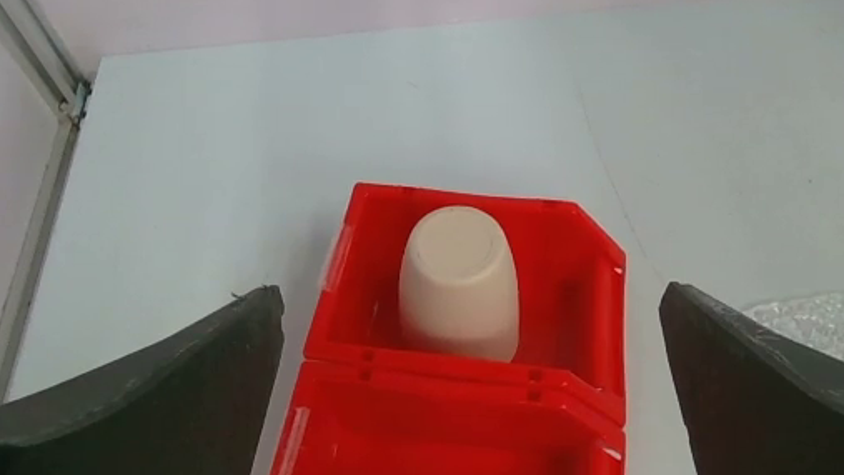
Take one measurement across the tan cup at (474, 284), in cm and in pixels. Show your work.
Actual size ≈ 7.0 cm
Endpoints: (400, 284), (516, 284)
Size in pixels = 516 − 400 = 116 px
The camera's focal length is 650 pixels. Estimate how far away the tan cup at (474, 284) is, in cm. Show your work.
Distance = focal length × actual size / size in pixels = 650 × 7.0 / 116 = 39.2 cm
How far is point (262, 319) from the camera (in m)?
0.14
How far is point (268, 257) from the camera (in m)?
0.47
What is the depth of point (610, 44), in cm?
60.0
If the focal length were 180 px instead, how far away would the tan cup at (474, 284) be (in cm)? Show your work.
Distance = focal length × actual size / size in pixels = 180 × 7.0 / 116 = 10.9 cm
